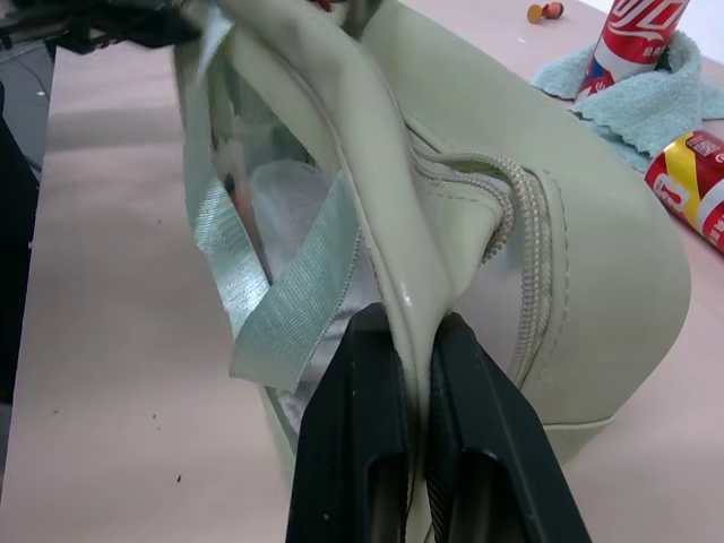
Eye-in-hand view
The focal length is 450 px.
Not the pixel distance, the real one: how far is pixel (595, 120) from pixel (332, 70)?
[A] 0.588 meters [B] 0.981 meters [C] 0.352 meters
[C]
Distance, pixel (657, 186) to pixel (207, 106)?
[A] 0.570 meters [B] 0.319 meters
[B]
What's the distance to pixel (372, 365) from the camera position?
[A] 0.107 meters [B] 0.066 meters
[B]
If I drew a straight line from pixel (365, 238) to pixel (372, 365), how long would it be?
[A] 0.024 meters [B] 0.012 meters
[A]
Looking at this photo, what's the depth of pixel (239, 310)?
[A] 0.322 meters [B] 0.562 meters [C] 0.184 meters
[C]
Looking at this photo, what's the depth of pixel (332, 70)?
[A] 0.061 meters [B] 0.104 meters
[B]
